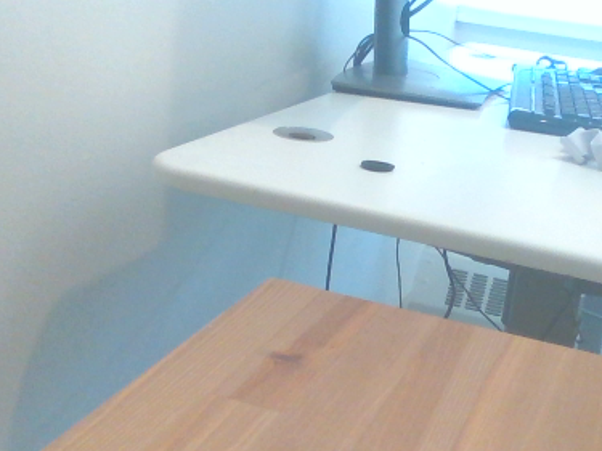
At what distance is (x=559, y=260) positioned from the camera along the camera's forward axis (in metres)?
0.843

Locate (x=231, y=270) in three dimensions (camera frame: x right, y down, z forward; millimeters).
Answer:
(-98, 64, 1400)

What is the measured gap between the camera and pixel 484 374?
0.605 m

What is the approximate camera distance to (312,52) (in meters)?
1.547

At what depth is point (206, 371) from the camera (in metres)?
0.576

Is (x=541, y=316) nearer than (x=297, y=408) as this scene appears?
No

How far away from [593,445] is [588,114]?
0.905m

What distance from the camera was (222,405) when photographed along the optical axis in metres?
0.541

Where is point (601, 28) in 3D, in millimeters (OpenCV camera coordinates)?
(801, -529, 2544)

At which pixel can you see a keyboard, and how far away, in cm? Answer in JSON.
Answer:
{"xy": [565, 98], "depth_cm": 147.9}

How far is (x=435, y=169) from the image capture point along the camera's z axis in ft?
3.562

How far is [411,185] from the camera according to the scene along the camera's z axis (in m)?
1.010

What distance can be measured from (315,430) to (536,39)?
228.0 cm

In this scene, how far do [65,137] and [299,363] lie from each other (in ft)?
1.535

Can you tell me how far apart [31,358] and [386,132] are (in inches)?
20.38

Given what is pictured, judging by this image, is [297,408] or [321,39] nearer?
[297,408]

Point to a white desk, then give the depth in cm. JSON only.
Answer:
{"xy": [501, 193], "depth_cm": 100.5}

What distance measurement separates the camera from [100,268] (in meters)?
1.072

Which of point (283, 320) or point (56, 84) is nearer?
point (283, 320)
